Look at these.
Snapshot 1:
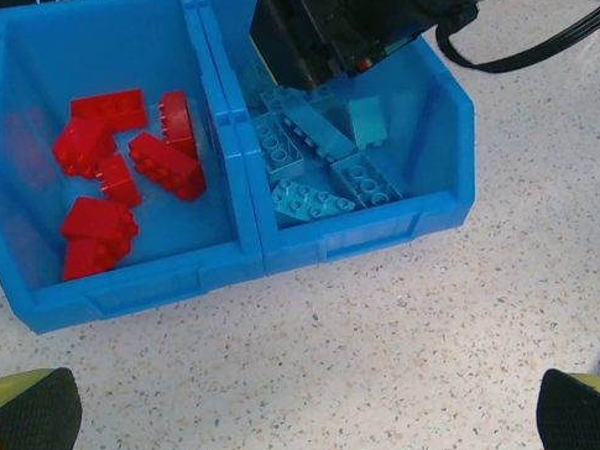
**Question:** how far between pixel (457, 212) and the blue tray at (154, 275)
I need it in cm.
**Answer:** 20.9

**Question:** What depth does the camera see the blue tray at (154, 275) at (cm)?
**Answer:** 30.1

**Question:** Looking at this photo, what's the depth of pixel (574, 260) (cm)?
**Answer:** 37.1

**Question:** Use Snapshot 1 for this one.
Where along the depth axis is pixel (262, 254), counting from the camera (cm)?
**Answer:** 31.1

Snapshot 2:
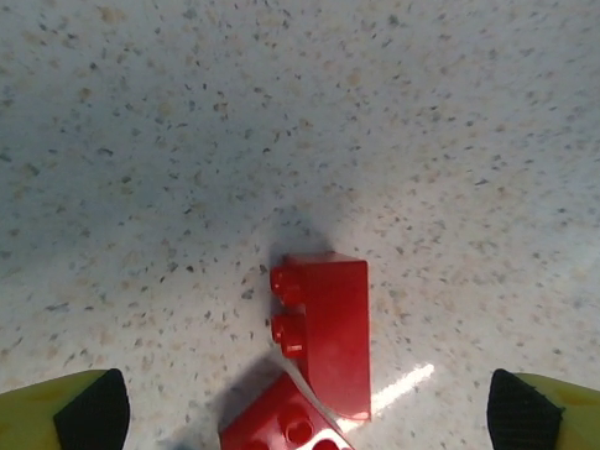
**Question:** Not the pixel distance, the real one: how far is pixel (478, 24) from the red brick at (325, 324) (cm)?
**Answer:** 12.8

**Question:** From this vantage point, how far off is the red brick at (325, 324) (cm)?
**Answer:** 13.8

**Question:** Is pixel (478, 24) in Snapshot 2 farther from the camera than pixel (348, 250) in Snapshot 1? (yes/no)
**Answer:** no

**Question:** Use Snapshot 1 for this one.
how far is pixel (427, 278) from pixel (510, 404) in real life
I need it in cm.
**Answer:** 10.0

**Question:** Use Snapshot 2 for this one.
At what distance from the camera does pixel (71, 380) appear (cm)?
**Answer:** 8.3

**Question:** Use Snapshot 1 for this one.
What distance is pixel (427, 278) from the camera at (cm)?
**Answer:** 36.1

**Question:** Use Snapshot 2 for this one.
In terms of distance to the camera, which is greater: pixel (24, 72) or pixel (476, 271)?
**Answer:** pixel (476, 271)

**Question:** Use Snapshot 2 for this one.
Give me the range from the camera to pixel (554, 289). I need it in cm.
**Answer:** 19.1

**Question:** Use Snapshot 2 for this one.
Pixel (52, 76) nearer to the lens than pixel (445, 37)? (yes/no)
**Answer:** yes

